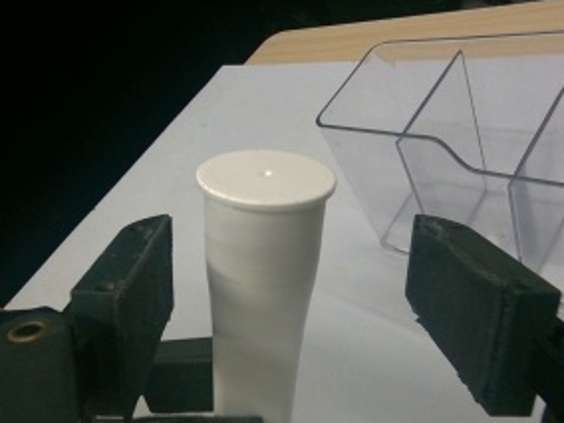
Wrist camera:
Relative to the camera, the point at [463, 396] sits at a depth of 19.7 cm.
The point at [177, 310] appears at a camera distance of 30.8 cm.
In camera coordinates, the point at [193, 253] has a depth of 34.1 cm.
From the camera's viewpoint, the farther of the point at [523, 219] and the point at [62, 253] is the point at [62, 253].
